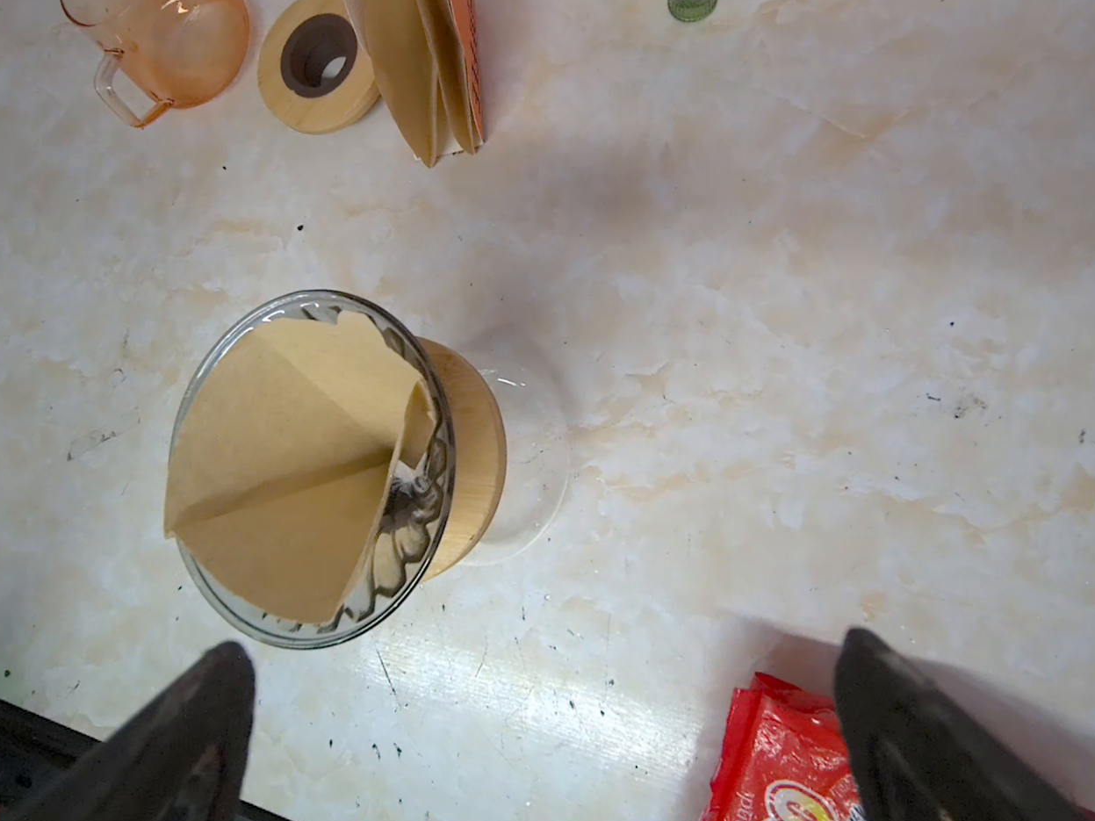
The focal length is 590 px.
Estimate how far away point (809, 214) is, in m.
0.343
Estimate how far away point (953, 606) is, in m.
0.297
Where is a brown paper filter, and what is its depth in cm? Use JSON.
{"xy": [311, 409], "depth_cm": 23.4}
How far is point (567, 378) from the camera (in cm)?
36.3
